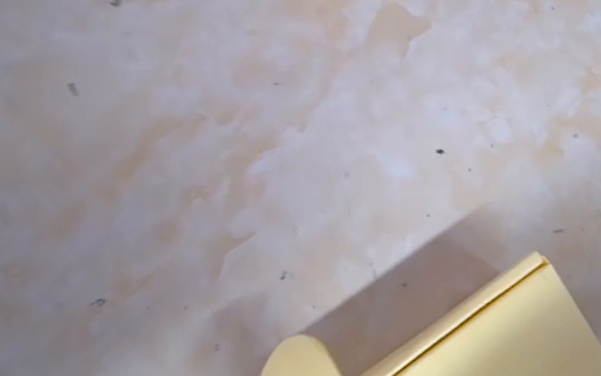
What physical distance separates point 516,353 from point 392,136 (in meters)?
0.124

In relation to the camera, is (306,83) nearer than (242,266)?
No

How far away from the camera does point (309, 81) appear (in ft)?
0.916

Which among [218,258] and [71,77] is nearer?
[218,258]

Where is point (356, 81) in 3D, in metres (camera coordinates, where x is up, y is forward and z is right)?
(0.053, 0.280, 0.032)

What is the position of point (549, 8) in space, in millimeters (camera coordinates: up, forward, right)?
(105, 305, 156)

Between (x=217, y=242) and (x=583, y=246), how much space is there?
191 millimetres

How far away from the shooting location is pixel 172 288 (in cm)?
24.1

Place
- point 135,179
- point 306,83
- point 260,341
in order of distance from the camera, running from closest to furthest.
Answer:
point 260,341, point 135,179, point 306,83

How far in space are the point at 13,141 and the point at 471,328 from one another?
0.215m

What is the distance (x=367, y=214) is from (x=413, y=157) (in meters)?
0.040

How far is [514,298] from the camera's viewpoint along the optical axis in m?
0.201

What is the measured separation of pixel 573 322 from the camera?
199 millimetres

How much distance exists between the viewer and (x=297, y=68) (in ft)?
0.923

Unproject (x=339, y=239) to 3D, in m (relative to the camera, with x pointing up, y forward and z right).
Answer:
(-0.024, 0.251, 0.021)

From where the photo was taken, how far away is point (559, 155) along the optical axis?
0.272 meters

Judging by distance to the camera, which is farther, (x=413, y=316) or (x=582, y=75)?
(x=582, y=75)

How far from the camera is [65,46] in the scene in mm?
279

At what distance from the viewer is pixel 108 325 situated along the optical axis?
235 mm

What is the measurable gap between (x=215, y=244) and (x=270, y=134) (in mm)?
59

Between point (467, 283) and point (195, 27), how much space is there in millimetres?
185

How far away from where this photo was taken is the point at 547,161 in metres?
0.270

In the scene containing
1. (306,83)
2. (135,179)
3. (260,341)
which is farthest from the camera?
(306,83)
